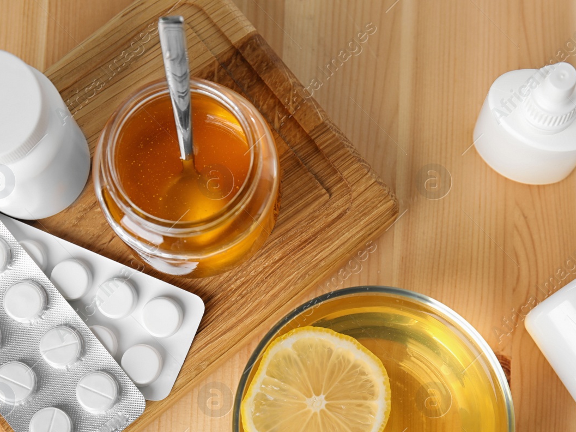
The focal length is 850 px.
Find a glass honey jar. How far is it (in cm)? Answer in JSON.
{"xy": [189, 196], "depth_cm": 30.1}
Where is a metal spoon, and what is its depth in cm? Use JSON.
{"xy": [177, 78], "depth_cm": 26.0}
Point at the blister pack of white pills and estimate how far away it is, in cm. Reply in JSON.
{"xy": [121, 307], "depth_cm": 33.8}
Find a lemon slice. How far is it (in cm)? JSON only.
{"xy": [315, 404], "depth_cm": 32.8}
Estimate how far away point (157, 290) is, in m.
0.341
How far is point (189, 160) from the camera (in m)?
0.300
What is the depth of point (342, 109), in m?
0.365
